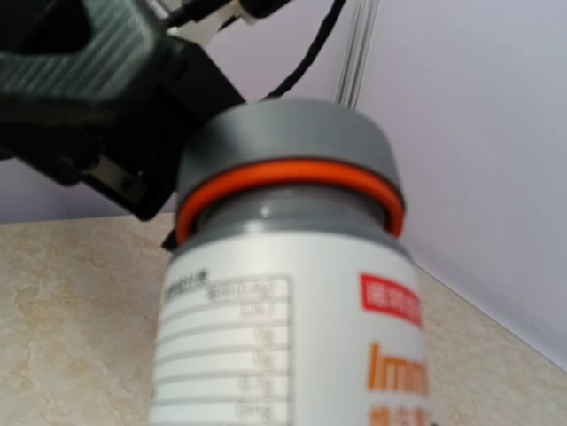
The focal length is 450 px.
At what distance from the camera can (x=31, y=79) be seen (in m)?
0.070

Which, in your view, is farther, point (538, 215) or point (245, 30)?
point (245, 30)

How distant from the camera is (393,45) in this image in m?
0.787

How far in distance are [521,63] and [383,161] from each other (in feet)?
2.054

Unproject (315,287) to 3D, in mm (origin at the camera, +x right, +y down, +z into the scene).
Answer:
(5, 11, 66)

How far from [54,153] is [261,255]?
0.336ft

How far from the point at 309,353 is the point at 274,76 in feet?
2.584

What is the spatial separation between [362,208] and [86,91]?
2.03 inches

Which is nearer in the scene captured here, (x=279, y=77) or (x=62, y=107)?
(x=62, y=107)

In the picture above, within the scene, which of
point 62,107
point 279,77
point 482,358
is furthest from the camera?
point 279,77

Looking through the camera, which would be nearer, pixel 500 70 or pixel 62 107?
pixel 62 107

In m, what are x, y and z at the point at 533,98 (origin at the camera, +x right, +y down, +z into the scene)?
(0.356, -0.161, 0.572)

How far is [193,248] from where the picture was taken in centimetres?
7.6

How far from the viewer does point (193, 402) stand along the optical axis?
0.204ft

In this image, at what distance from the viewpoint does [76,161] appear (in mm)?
144

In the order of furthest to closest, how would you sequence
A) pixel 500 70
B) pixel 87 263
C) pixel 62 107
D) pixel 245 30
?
pixel 245 30 > pixel 500 70 > pixel 87 263 > pixel 62 107

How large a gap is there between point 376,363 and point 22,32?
0.102m

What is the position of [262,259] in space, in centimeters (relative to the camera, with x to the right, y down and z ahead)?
(-0.2, 0.7, 6.8)

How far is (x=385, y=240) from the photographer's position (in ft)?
0.250

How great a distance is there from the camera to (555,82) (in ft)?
1.780

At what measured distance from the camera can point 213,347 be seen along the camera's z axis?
0.065 meters

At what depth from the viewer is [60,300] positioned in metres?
0.481

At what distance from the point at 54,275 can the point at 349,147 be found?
0.533 metres
